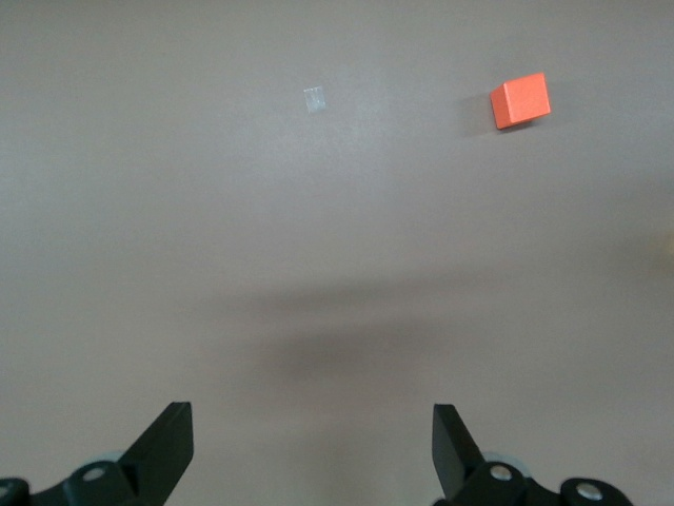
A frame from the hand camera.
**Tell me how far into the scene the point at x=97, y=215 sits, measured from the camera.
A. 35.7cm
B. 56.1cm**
B

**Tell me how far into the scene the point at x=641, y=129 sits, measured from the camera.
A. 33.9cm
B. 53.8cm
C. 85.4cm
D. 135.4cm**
B

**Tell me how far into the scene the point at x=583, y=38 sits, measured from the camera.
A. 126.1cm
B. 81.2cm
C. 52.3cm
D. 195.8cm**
C

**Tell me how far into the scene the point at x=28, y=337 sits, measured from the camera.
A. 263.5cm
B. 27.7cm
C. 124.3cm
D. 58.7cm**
D

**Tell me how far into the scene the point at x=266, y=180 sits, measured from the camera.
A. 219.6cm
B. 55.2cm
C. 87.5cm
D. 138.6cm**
B

